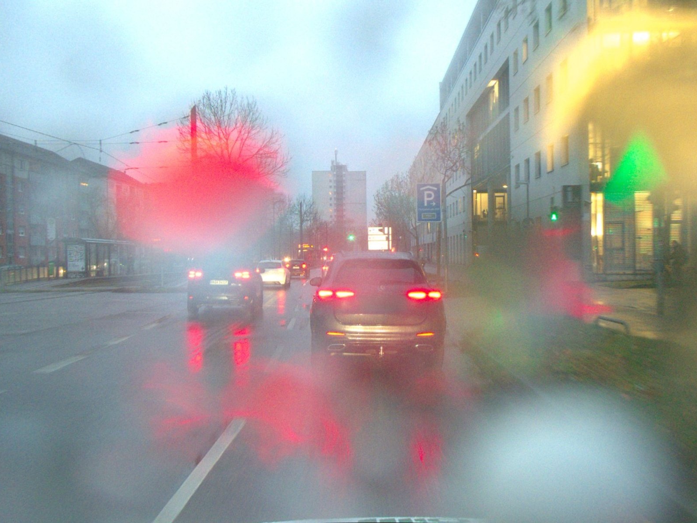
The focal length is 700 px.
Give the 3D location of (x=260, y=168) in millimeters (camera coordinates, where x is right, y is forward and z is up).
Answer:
(-5244, 42258, 5334)

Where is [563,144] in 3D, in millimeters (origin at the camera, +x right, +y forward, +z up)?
(10625, 34340, 5520)

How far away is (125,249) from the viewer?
57.0 meters

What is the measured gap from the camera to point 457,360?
28.7 ft

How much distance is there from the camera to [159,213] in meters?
70.3

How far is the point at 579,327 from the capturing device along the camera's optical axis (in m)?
12.8

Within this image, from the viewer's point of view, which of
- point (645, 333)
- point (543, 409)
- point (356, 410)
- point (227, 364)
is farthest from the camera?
point (227, 364)

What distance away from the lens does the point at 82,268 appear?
48.5m

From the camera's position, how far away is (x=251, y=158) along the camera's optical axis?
149 feet

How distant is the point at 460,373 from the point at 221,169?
119ft

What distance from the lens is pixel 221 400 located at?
7679 millimetres

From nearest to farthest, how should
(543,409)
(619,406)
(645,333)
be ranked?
(619,406) → (543,409) → (645,333)

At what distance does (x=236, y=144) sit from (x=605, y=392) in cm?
4092

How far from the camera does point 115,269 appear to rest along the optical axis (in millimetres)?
56783

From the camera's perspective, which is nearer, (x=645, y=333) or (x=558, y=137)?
(x=645, y=333)

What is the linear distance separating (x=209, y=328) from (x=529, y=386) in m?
12.2

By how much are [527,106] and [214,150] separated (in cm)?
1914

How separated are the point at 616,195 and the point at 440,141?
833 cm

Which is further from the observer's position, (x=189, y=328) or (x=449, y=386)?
(x=189, y=328)

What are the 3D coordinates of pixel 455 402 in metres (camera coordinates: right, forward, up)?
(1.31, 8.63, -1.66)

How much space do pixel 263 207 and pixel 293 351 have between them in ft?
167

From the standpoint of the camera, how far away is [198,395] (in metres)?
7.95

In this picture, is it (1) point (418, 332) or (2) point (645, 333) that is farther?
(2) point (645, 333)
